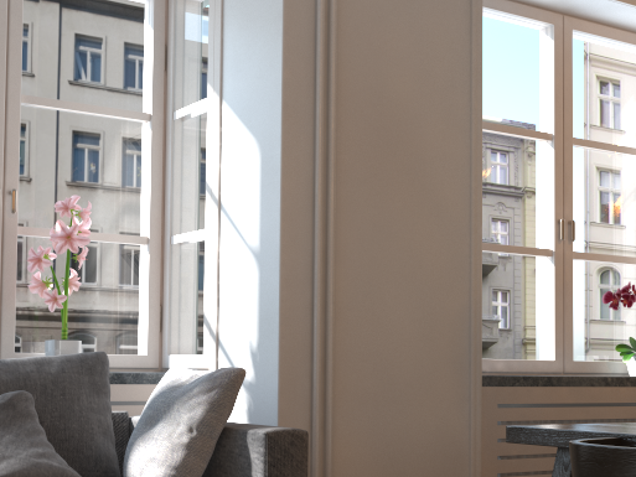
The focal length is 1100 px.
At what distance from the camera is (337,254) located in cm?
403

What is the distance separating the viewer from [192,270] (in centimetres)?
3032

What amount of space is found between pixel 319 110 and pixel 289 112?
0.37ft

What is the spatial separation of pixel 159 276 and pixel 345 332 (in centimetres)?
103

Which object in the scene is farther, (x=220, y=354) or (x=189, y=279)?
(x=189, y=279)

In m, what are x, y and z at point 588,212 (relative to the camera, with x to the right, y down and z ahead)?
(12.24, -1.15, 50.04)

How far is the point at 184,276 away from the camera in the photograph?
30.5m

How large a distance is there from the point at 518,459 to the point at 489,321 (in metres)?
54.8

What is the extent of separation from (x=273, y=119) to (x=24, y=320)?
166 ft

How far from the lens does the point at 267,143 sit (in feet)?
13.2

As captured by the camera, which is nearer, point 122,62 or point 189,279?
point 189,279

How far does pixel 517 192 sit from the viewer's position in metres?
59.9

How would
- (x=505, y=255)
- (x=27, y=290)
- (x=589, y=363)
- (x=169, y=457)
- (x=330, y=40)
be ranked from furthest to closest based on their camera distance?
(x=505, y=255), (x=27, y=290), (x=589, y=363), (x=330, y=40), (x=169, y=457)

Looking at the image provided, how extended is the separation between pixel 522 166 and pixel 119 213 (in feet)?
72.2

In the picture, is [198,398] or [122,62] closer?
[198,398]

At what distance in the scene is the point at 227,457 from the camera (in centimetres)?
330

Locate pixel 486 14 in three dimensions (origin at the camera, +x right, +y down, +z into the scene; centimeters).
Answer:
(447, -593, 2963)

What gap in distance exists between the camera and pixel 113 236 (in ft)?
15.0

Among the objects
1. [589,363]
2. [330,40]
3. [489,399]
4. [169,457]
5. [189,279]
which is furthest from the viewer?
[189,279]

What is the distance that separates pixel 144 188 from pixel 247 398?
30.5 m

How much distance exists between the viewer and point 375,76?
421 centimetres

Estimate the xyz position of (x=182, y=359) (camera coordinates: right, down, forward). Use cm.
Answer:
(-55, 50, 446)

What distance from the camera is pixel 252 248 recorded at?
406cm
